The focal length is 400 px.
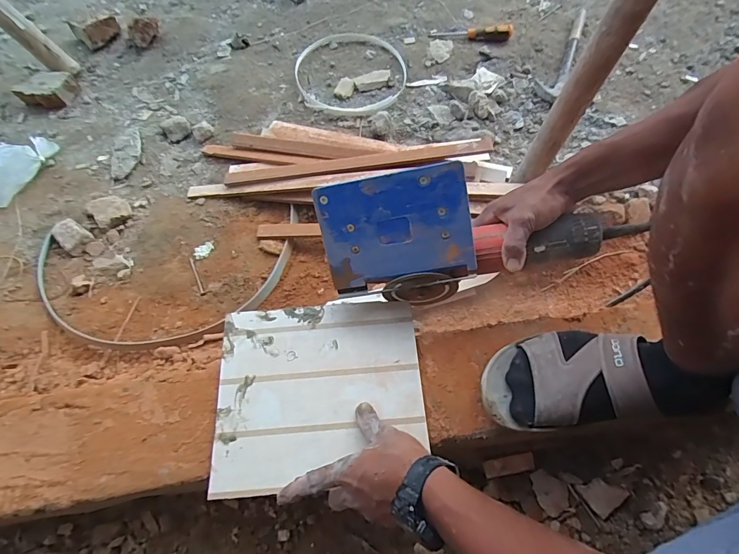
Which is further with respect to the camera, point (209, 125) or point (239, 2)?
point (239, 2)

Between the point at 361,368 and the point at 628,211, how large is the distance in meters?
0.552

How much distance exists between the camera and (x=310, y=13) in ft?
3.396

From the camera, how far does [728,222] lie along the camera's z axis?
0.662ft

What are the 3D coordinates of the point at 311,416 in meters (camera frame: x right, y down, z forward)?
(-0.069, 0.167, 0.478)

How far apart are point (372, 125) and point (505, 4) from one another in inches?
22.32

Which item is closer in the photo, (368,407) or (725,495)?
(368,407)

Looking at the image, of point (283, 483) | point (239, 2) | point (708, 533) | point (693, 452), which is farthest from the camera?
point (239, 2)

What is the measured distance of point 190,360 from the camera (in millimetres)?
642

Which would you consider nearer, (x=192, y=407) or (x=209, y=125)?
(x=192, y=407)

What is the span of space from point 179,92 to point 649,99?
1056 millimetres

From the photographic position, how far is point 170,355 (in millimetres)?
645

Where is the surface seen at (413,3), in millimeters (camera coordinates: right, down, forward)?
(114, -707, 1037)

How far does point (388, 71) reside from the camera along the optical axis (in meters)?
0.932

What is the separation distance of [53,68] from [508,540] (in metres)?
1.224

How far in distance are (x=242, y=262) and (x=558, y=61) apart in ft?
2.854

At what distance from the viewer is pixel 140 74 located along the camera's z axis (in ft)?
3.102

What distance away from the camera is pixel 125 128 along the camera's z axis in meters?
0.871

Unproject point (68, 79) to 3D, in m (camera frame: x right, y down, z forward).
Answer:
(-0.673, -0.443, 0.896)

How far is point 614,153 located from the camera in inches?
17.19

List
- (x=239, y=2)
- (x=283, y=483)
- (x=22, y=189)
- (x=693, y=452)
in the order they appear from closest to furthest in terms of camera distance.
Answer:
1. (x=283, y=483)
2. (x=693, y=452)
3. (x=22, y=189)
4. (x=239, y=2)

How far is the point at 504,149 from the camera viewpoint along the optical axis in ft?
2.728

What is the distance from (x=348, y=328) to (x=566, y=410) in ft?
0.893
